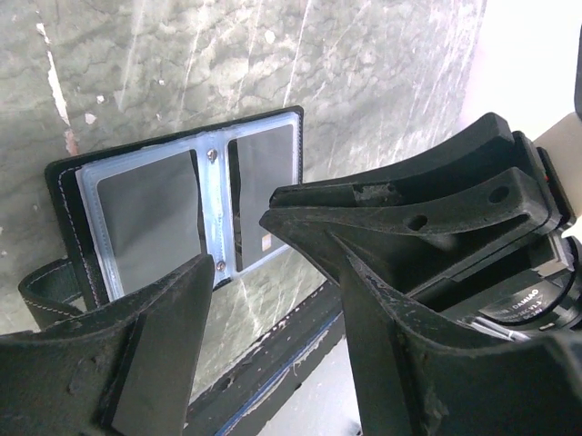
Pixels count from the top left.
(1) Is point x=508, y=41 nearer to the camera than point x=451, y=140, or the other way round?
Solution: point x=451, y=140
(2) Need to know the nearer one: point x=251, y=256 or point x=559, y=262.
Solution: point x=559, y=262
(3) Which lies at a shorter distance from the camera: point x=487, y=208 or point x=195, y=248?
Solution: point x=487, y=208
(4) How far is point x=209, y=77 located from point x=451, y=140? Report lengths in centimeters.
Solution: 12.3 cm
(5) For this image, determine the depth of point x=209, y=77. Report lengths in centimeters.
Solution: 17.8 cm
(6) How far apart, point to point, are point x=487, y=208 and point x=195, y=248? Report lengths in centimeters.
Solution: 14.1 cm
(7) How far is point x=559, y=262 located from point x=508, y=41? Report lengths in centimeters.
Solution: 58.7 cm
